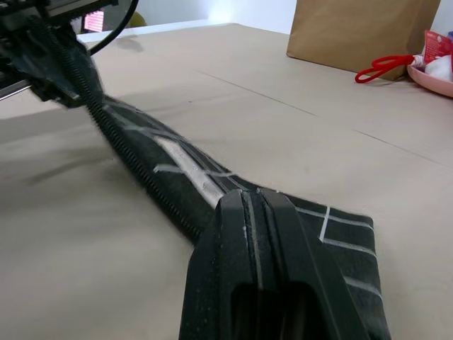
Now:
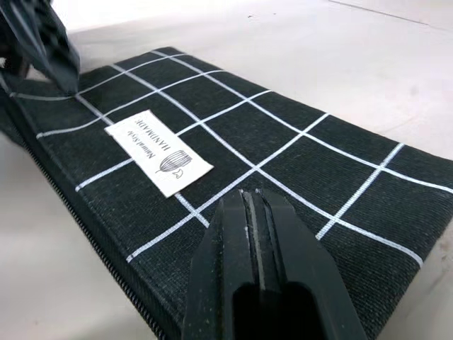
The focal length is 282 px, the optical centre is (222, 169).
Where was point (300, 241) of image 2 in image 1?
on the gripper
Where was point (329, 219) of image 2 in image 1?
hidden
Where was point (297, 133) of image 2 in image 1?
hidden
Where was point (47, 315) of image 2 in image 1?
out of view
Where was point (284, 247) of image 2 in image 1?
on the gripper
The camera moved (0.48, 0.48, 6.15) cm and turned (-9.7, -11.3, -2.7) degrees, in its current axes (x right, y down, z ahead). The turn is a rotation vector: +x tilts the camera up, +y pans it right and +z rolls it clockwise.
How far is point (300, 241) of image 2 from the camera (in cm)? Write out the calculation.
Match in image 1: it moves with the camera, so can't triangulate
Depth ≈ 6.7 cm
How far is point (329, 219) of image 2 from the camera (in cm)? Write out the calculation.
Match in image 1: hidden, so can't triangulate
Depth ≈ 10.2 cm
